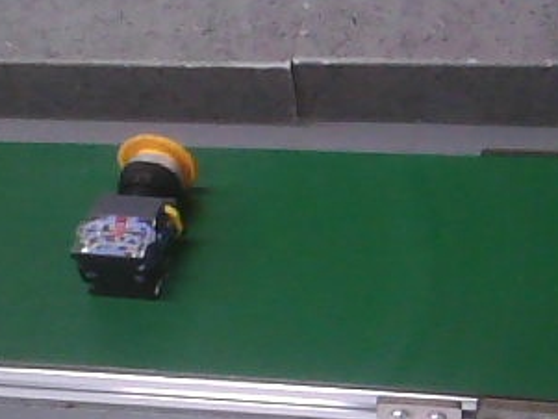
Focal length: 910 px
the belt at pixel (x=373, y=279) distance to camera: 40.3 cm
farther object (pixel (x=521, y=351) | pixel (x=106, y=130)): Pixel (x=106, y=130)
Distance (pixel (x=338, y=47), the button at pixel (x=132, y=230)): 16.8 cm
camera-to-button at pixel (x=132, y=230) distance: 40.0 cm
larger camera distance pixel (x=536, y=71) or pixel (x=267, y=314): Pixel (x=536, y=71)
pixel (x=338, y=47) depth value: 49.7 cm
